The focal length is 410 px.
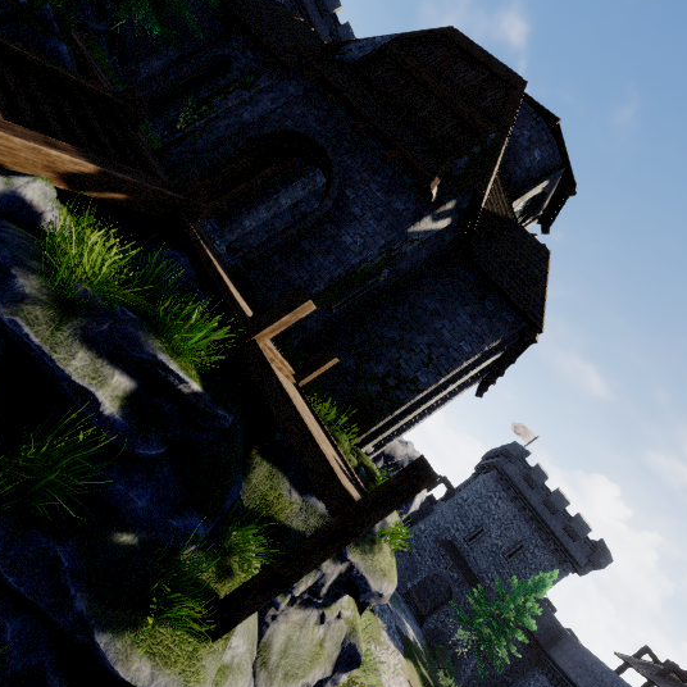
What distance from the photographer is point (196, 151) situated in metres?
10.8

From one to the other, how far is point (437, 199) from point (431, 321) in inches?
141

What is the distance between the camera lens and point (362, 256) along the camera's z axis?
30.3ft

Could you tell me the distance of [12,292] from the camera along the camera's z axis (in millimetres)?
3825

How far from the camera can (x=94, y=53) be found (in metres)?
13.9

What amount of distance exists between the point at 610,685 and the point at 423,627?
13594mm

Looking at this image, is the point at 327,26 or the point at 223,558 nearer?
the point at 223,558

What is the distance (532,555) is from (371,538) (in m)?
35.7

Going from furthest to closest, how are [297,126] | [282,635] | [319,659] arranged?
[297,126]
[319,659]
[282,635]

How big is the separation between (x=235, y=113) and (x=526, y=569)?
137 ft

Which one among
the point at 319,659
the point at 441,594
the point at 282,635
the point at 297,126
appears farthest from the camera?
the point at 441,594

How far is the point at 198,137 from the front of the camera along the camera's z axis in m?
11.0

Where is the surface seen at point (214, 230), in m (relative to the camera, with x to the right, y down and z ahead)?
(-4.29, -3.80, 13.35)

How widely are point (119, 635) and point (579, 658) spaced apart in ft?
137

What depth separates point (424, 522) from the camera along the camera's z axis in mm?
39826

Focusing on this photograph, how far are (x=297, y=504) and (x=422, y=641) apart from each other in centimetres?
3088

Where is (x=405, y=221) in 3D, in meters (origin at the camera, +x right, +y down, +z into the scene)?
(1.44, -2.86, 9.40)

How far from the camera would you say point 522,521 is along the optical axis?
3885 centimetres

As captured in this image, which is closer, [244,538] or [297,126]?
[244,538]

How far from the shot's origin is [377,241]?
30.6ft

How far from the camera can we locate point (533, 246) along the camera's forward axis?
1354 cm

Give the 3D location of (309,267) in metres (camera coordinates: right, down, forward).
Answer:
(-0.78, -1.77, 9.30)

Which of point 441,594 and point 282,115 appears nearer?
point 282,115
